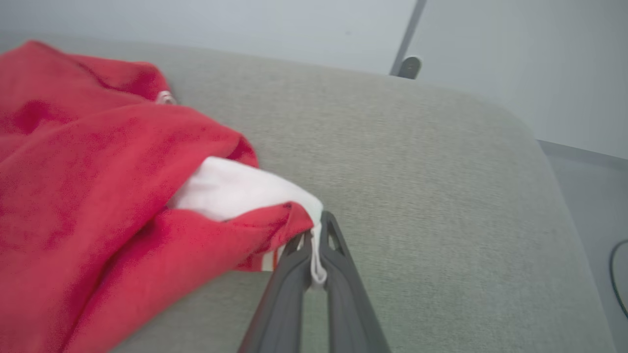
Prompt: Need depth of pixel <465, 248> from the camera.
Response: 19.2cm

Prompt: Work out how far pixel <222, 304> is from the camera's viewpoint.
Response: 14.8cm

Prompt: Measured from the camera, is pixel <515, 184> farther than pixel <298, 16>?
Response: no

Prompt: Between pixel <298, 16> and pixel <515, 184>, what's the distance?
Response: 40.7cm

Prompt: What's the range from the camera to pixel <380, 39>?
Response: 43.8cm

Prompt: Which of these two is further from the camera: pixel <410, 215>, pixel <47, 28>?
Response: pixel <47, 28>

